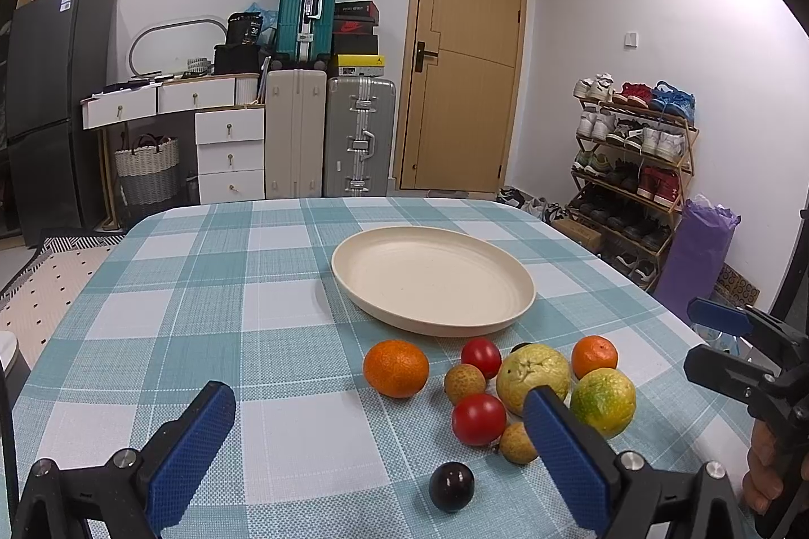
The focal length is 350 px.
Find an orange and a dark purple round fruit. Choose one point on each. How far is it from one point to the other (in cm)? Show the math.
Orange: pixel (395, 368), depth ≈ 19.9 cm
Dark purple round fruit: pixel (452, 484), depth ≈ 14.1 cm
Offset across the image ≈ 5.2 cm
Depth offset = 19.9 − 14.1 = 5.8 cm
Total distance = √(offset across the image² + depth offset²) = √(5.2² + 5.8²) = 7.8 cm
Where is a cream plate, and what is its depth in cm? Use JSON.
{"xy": [430, 281], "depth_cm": 34.7}
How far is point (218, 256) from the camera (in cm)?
36.5
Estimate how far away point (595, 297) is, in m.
0.357
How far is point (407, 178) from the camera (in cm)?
234.2
